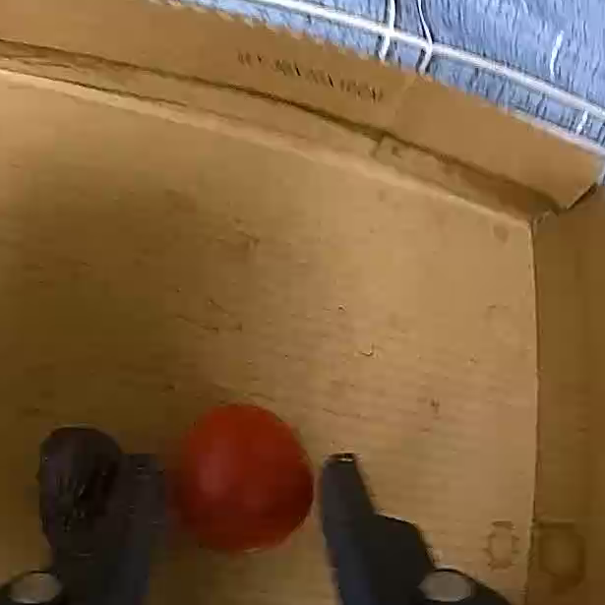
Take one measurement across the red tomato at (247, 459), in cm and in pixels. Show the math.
Actual span ≈ 3.0 cm
Edge pixels: (234, 551), (256, 406)
Span in the image = √((256 - 234)² + (551 - 406)²) = 147 px
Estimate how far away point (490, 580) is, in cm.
14.8
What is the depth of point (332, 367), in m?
0.157
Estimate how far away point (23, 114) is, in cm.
16.0
